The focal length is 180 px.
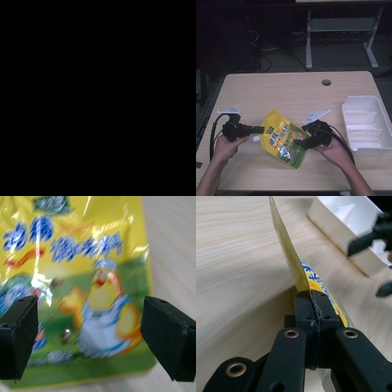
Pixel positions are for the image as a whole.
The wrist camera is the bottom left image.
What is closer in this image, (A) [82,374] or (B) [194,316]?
(A) [82,374]

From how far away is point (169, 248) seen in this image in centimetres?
24.2

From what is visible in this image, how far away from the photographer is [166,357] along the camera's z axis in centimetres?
8.2

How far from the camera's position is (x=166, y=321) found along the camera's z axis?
0.08 metres

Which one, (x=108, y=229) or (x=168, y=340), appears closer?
(x=168, y=340)

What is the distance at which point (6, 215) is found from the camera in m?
0.14

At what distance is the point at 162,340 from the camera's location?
8.6 cm

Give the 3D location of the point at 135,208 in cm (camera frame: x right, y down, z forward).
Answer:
(3.0, -7.0, 15.1)

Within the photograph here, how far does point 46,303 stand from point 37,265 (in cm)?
3.2

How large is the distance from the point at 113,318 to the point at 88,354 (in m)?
0.04

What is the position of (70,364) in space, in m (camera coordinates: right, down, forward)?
(-0.024, 0.061, 0.150)

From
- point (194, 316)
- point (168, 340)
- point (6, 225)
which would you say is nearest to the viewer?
point (168, 340)

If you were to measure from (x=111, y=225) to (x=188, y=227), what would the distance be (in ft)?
0.53

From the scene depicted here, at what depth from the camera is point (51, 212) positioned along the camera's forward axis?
14.0cm

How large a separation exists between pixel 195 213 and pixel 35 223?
240 millimetres

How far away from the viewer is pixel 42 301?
142 millimetres

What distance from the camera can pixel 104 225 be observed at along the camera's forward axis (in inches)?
5.79
